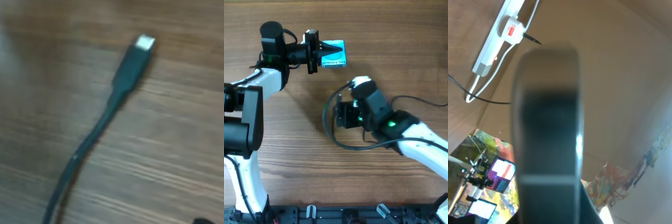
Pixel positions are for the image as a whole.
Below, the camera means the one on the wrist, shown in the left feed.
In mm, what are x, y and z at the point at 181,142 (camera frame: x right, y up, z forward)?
(33, -14, 196)

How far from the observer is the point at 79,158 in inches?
8.11

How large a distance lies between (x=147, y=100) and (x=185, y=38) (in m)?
0.04

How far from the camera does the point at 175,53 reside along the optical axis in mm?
202

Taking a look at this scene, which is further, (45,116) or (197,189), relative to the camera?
(45,116)

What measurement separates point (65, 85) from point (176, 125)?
0.208 feet

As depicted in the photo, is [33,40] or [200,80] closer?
[200,80]

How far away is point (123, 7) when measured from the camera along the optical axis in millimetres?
212

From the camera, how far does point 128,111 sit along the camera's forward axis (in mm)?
203

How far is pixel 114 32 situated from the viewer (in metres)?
0.21

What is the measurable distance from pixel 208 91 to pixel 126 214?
0.238ft

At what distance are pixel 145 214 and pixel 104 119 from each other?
51mm

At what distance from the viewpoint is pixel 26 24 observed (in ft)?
0.74

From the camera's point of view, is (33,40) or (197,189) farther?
(33,40)

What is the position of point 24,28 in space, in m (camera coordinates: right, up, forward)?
(-0.053, 0.050, 0.224)

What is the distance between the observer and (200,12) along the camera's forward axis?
20.1 cm

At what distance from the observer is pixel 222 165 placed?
0.19 meters
